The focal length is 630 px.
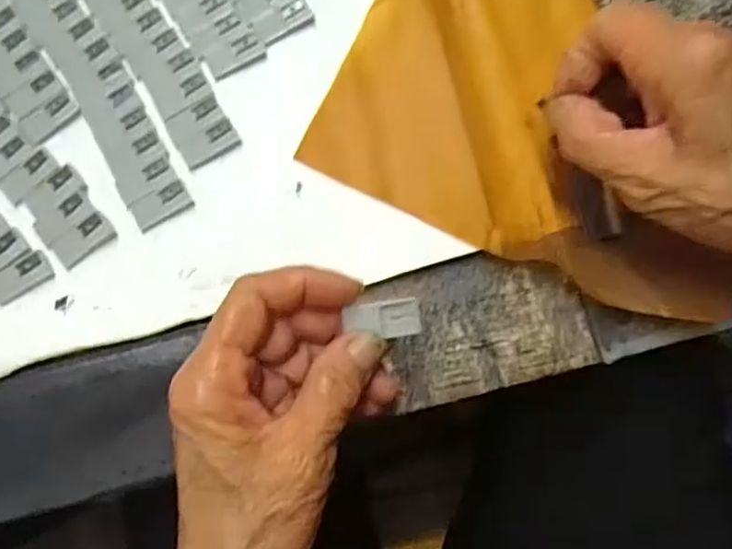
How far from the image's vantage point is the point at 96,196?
10.93 inches

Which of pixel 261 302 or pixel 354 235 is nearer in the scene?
pixel 261 302

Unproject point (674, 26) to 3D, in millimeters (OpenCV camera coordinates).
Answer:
(103, -83, 224)

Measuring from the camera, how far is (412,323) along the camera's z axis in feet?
0.757

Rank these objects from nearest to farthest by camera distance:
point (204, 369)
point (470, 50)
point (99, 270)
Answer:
1. point (204, 369)
2. point (99, 270)
3. point (470, 50)

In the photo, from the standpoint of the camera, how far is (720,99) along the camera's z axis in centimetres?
21.5

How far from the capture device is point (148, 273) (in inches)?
10.81

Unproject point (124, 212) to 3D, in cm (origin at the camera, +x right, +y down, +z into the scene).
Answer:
(-11.0, -2.8, 27.8)

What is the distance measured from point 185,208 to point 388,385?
0.406 ft

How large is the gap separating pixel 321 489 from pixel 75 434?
129 mm

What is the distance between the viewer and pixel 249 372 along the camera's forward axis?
210 mm

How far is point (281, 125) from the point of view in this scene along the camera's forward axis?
0.949ft

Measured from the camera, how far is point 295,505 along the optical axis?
0.192 meters

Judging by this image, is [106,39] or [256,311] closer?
[256,311]

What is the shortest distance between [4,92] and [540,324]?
0.270 m

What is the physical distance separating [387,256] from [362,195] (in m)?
0.030

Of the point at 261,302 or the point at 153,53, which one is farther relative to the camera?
the point at 153,53

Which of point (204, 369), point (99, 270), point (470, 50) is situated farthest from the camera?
point (470, 50)

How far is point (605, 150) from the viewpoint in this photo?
0.240 meters

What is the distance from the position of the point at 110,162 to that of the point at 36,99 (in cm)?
4.9

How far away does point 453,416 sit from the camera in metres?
0.526

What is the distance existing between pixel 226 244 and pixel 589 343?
0.548 ft

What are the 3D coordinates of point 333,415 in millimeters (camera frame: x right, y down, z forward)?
(-11, 47, 208)
